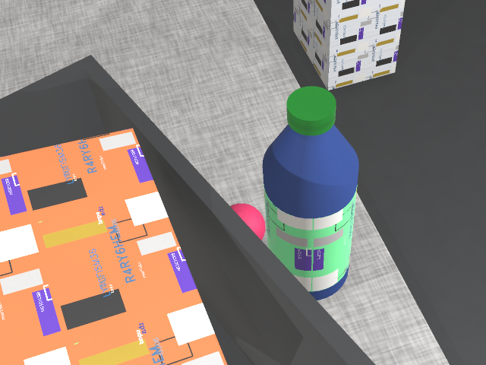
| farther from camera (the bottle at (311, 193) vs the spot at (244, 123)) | the spot at (244, 123) |
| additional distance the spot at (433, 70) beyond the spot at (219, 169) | 124.5 centimeters |
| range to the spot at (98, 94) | 48.2 centimeters |
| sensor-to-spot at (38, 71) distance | 73.6 centimeters |
